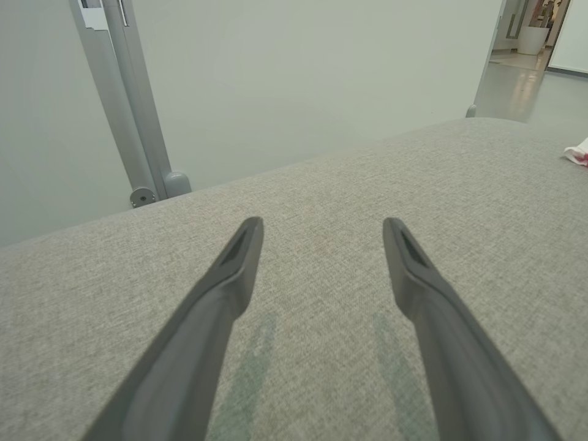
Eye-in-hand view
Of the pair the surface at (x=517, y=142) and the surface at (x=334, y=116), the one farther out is the surface at (x=334, y=116).
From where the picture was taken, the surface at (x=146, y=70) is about 43.8 cm away.
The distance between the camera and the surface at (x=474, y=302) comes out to 13.1 cm.
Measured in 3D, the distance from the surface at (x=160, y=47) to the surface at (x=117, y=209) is 25.7 cm.
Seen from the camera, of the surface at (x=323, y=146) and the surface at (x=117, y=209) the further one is the surface at (x=323, y=146).
